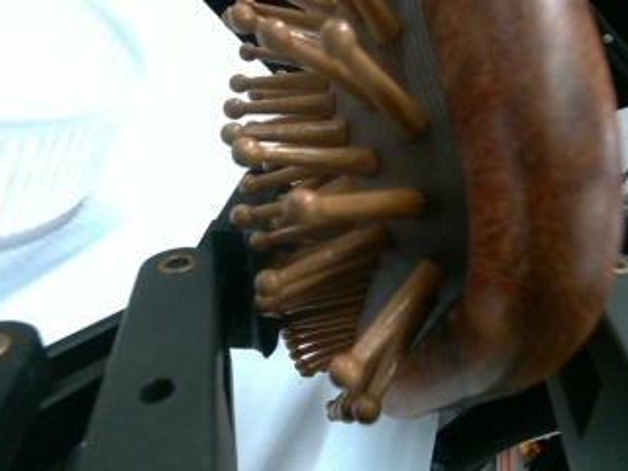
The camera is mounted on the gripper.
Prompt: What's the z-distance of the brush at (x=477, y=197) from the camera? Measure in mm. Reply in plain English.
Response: About 56 millimetres.

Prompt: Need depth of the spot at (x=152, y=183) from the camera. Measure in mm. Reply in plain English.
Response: 316 millimetres.

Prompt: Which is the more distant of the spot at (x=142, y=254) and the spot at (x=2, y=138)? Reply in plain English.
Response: The farther one is the spot at (x=142, y=254).

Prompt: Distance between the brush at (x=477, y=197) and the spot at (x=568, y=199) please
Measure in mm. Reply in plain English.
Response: ~11 millimetres

